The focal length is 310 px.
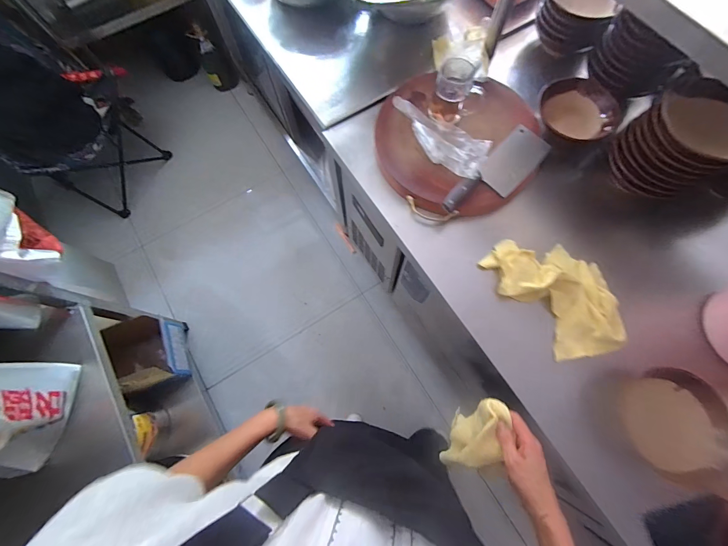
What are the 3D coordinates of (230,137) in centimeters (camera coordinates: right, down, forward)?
(-85.1, -86.2, 198.9)

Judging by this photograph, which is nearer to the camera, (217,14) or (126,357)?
(126,357)

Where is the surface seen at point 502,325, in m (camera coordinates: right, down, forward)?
(0.367, 0.138, 0.825)

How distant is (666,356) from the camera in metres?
0.688

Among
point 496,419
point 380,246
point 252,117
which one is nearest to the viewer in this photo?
point 496,419

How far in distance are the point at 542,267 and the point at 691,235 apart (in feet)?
1.735

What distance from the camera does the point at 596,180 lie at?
83.9 cm

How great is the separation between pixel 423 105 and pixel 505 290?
507 mm

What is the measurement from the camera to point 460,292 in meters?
0.853

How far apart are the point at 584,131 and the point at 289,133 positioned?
1287mm

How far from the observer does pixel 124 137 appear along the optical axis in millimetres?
1622

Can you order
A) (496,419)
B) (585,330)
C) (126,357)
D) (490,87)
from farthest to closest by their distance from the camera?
(126,357) > (490,87) > (585,330) > (496,419)

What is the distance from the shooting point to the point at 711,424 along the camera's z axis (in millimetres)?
557

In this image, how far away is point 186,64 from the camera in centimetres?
189.1

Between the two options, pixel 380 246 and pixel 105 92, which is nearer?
pixel 380 246

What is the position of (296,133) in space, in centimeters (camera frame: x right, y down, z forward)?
(-33.9, -70.0, 156.5)

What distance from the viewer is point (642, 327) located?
2.363 feet

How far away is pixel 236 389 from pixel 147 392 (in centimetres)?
38.5

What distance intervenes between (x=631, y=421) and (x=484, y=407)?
380mm

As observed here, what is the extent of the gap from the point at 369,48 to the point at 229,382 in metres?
1.458

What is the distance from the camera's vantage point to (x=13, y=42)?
141.9 cm

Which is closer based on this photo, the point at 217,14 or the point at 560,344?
the point at 560,344

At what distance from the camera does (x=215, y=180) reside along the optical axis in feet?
6.610
